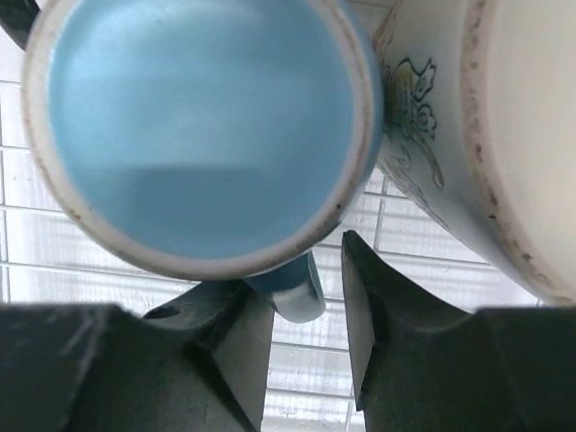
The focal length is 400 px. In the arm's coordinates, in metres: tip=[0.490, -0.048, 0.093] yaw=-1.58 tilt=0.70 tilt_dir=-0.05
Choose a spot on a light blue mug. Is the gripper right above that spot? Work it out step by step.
Light blue mug: pixel (201, 108)
Going straight down, the gripper lands at: (310, 238)
Gap right in the picture ~ -0.022 m
Gap up in the picture ~ 0.046 m
Picture right, in the arm's axes = (cos(yaw), sin(yaw)) = (cos(-1.58), sin(-1.58)) = (-0.009, -1.000)
Picture up, in the arm's axes = (-sin(yaw), cos(yaw)) = (1.000, -0.009)
Move = gap right * picture right + gap up * picture up = -0.022 * (-0.009, -1.000) + 0.046 * (1.000, -0.009) = (0.046, 0.022) m
Goal = tip + move = (0.490, -0.048) + (0.046, 0.022) = (0.536, -0.026) m
Length of the move = sqrt(0.046**2 + 0.022**2) = 0.051 m
Lined up (within 0.02 m)? 0.051 >= 0.02, so no
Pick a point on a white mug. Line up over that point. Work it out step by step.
White mug: pixel (515, 118)
Going straight down, the gripper lands at: (310, 238)
Gap right in the picture ~ 0.028 m
Gap up in the picture ~ 0.044 m
Picture right, in the arm's axes = (cos(yaw), sin(yaw)) = (cos(-1.58), sin(-1.58)) = (-0.009, -1.000)
Picture up, in the arm's axes = (-sin(yaw), cos(yaw)) = (1.000, -0.009)
Move = gap right * picture right + gap up * picture up = 0.028 * (-0.009, -1.000) + 0.044 * (1.000, -0.009) = (0.044, -0.028) m
Goal = tip + move = (0.490, -0.048) + (0.044, -0.028) = (0.534, -0.076) m
Length of the move = sqrt(0.044**2 + (-0.028)**2) = 0.052 m
Lined up before the move (within 0.02 m)? 0.052 >= 0.02, so no
